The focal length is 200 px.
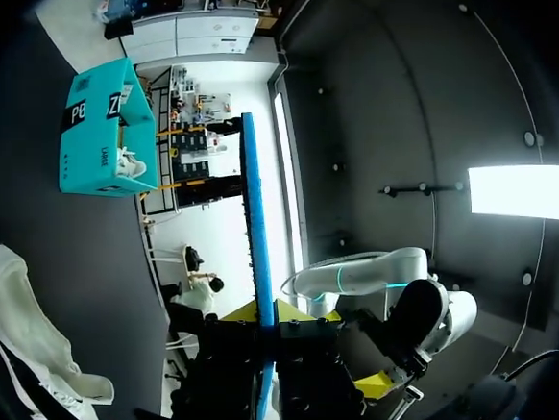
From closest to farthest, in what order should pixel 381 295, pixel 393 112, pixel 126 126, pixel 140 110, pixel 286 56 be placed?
pixel 140 110
pixel 126 126
pixel 393 112
pixel 381 295
pixel 286 56

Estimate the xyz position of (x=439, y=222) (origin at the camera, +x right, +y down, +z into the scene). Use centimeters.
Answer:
(175.5, 10.2, 171.1)

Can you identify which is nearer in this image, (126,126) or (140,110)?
(140,110)

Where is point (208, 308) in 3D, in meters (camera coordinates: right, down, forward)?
(-0.865, 1.202, 2.184)

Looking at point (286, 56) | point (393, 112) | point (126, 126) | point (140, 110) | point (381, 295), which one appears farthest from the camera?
point (286, 56)

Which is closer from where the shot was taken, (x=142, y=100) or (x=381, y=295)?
(x=142, y=100)

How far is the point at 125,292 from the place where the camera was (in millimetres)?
468

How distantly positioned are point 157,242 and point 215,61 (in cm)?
304.1

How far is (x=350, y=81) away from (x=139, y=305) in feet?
11.338

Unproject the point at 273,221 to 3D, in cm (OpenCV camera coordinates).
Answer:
(-10.7, 19.8, 349.3)

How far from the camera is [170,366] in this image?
208.3 cm

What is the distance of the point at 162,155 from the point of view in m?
2.800

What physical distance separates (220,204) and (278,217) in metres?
1.019

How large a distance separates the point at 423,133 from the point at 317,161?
190.8 centimetres

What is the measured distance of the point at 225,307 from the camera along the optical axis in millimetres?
3179

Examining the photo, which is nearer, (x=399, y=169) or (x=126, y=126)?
(x=126, y=126)

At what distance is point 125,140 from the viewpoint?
0.574 meters

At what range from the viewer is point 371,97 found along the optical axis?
89.60 inches

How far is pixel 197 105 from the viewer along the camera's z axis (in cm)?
292.0

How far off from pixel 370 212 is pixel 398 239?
60.9 centimetres

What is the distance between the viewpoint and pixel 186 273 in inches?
94.68

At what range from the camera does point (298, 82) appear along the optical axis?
3237mm

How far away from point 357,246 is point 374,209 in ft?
2.434
